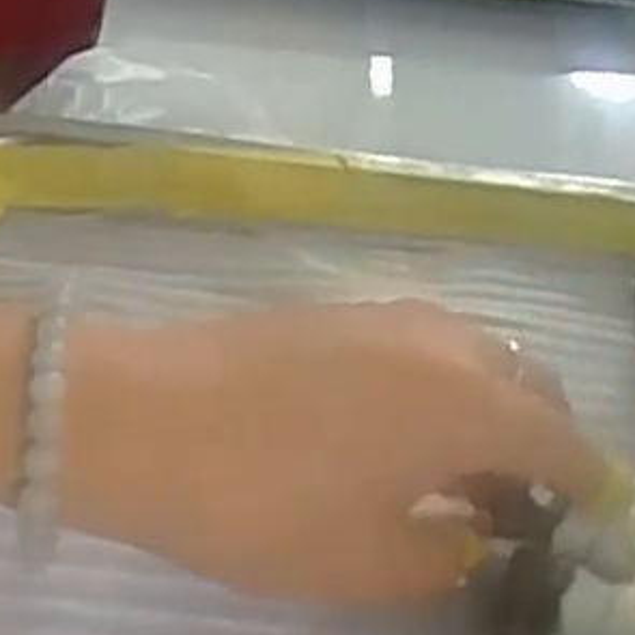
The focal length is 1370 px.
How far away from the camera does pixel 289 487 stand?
30.4 cm

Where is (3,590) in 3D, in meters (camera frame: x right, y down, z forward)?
(-0.074, 0.064, 0.340)

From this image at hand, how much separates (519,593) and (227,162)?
7.07 inches

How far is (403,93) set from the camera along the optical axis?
56.7cm

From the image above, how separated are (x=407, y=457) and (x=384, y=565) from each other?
0.028 meters

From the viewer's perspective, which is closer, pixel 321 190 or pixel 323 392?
pixel 323 392

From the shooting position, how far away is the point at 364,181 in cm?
44.8

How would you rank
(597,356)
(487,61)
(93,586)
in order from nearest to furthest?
(93,586) → (597,356) → (487,61)

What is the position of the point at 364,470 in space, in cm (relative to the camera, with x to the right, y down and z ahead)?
(1.0, 3.3, 30.3)

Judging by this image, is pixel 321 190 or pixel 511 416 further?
pixel 321 190

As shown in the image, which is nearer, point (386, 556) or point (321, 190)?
point (386, 556)

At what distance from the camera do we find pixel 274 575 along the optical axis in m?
0.313

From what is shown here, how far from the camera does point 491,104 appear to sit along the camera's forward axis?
0.563 metres

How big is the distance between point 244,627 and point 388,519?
0.182 feet

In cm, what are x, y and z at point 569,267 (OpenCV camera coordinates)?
(8.1, -1.6, 43.7)

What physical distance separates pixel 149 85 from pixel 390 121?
0.129 meters

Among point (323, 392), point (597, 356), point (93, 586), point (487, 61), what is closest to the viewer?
point (323, 392)

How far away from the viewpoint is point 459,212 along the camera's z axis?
44.7cm

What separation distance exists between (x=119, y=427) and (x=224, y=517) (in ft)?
0.102

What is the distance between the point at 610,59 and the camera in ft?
1.821

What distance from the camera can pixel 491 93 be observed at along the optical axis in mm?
562

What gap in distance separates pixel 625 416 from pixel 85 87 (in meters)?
0.210

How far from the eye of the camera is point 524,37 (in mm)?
554
